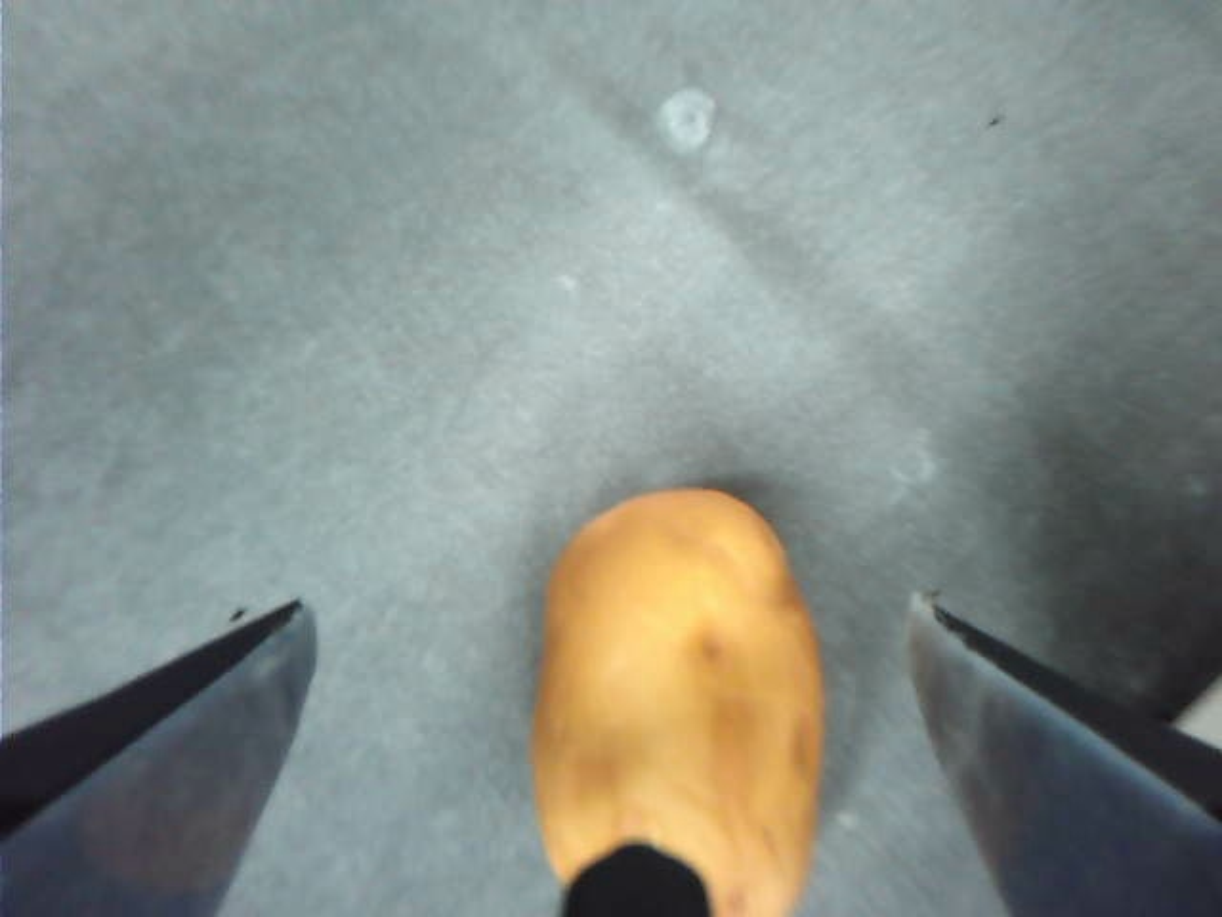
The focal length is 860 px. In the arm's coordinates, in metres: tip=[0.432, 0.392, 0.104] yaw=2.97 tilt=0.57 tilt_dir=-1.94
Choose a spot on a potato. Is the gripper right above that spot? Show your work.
Potato: pixel (676, 744)
Spot straight below the gripper: (599, 620)
Gap right in the image ≈ 0.014 m
Gap up in the image ≈ -0.022 m
Image right, in the arm's axes = (cos(yaw), sin(yaw)) = (cos(2.97), sin(2.97)) = (-0.985, 0.171)
Image up, in the arm's axes = (-sin(yaw), cos(yaw)) = (-0.171, -0.985)
Move = gap right × image right + gap up × image up = 0.014 × (-0.985, 0.171) + (-0.022) × (-0.171, -0.985) = (-0.010, 0.024) m
New position = tip + move = (0.432, 0.392) + (-0.010, 0.024) = (0.422, 0.416) m
Length of the move = √((-0.010)² + 0.024²) = 0.026 m
Lined up (within 0.02 m)? 0.026 ≥ 0.02, so no
